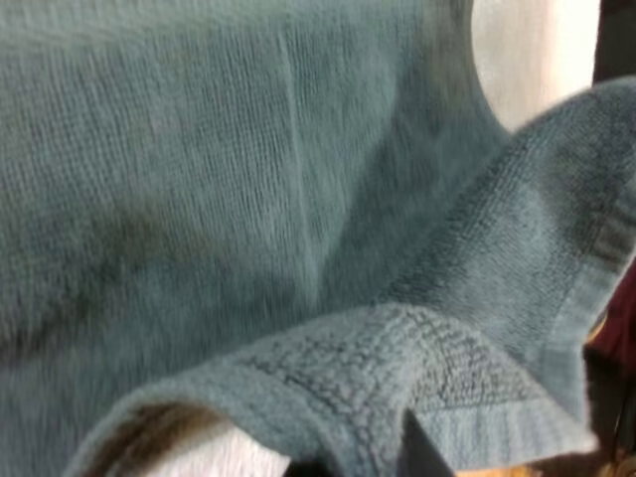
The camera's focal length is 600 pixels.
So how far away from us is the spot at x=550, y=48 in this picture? About 41.4 centimetres from the camera.
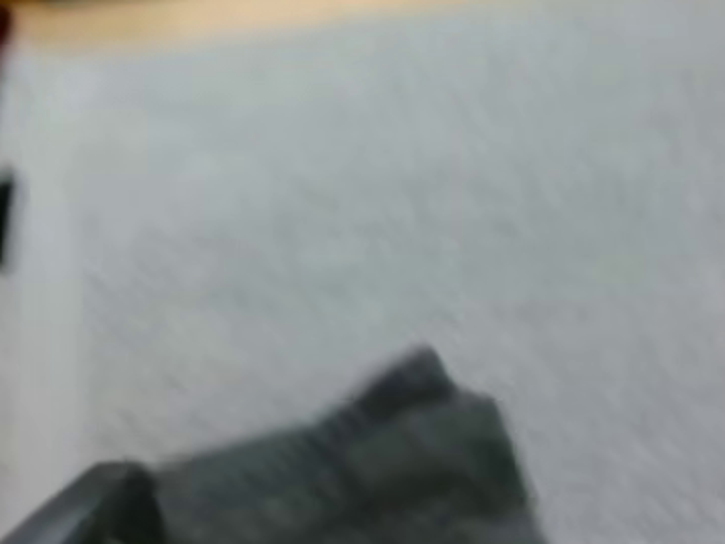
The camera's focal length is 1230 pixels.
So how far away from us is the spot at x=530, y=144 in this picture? About 65.6 centimetres from the camera.
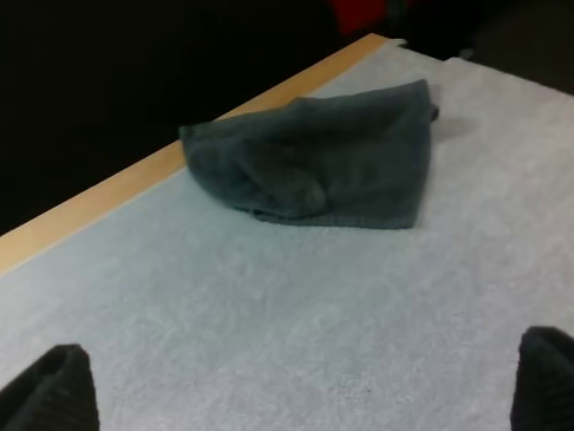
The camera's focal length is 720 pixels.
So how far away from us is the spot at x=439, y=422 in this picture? About 47.2 centimetres from the camera.
